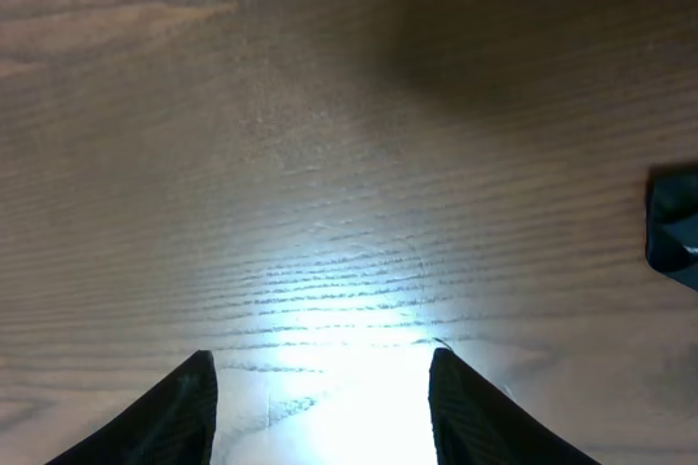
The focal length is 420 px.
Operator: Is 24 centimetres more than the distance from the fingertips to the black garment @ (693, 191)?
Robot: Yes
